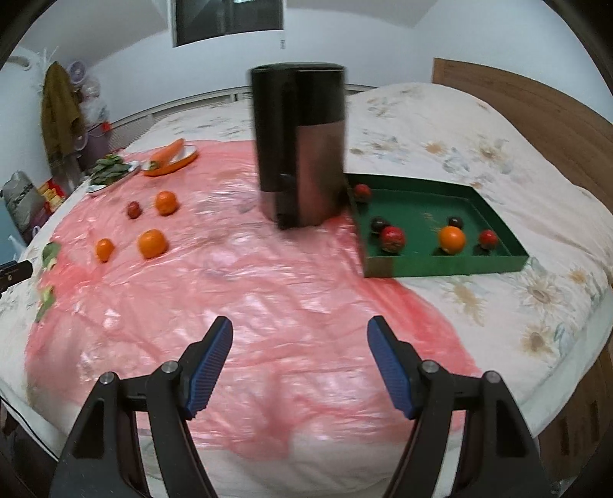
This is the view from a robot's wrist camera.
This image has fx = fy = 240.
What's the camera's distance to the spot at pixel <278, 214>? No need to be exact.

approximately 35 centimetres

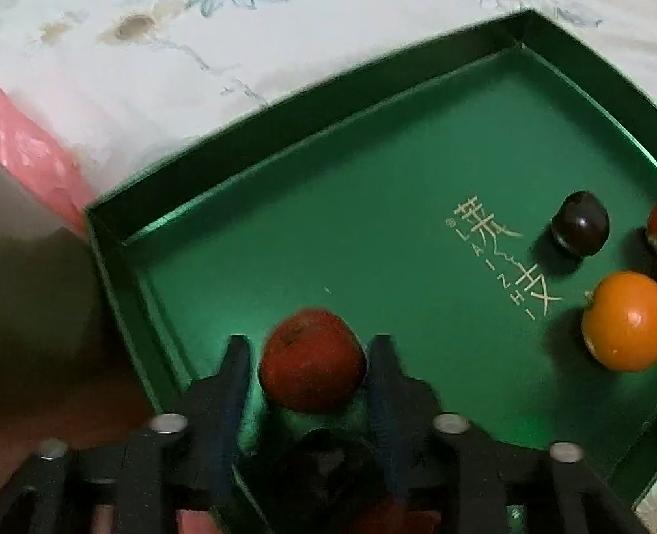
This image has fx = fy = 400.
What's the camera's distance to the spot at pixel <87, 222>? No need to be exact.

approximately 14 centimetres

